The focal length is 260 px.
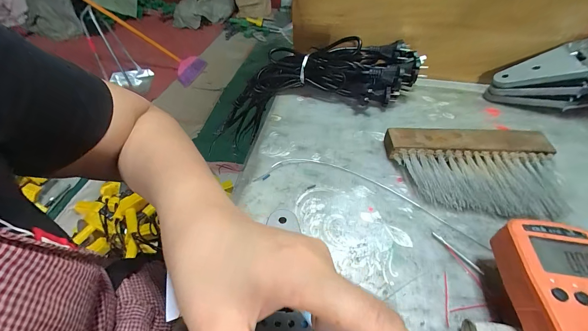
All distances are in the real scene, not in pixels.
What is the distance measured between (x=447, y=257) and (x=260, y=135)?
26.5 centimetres

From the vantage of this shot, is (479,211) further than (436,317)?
Yes

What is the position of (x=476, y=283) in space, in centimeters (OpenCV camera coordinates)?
(16.5, 10.7, 23.6)

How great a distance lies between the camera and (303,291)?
0.337 feet

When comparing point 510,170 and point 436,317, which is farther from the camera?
point 510,170

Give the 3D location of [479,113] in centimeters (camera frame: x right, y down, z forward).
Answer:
(28.2, -7.8, 39.6)

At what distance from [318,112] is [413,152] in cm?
15.3

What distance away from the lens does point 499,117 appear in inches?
15.38

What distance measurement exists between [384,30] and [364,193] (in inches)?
11.20

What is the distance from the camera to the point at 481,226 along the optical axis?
274 mm

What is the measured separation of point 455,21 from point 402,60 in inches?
3.53

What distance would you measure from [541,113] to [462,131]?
168 millimetres

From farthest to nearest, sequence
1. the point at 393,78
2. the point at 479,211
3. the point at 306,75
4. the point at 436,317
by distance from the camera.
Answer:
1. the point at 306,75
2. the point at 393,78
3. the point at 479,211
4. the point at 436,317

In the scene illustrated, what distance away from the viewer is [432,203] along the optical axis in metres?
0.288

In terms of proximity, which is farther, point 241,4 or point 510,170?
point 241,4

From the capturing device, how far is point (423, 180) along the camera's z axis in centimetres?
29.7

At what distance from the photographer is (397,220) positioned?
0.914 ft

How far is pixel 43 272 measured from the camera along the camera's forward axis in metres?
0.173

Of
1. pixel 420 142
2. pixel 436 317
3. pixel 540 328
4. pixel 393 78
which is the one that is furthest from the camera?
pixel 393 78

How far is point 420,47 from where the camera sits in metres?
0.426

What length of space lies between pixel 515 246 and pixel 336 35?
15.07 inches

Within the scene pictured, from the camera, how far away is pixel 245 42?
80.03 inches

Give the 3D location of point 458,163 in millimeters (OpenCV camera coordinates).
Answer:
(195, -2, 308)
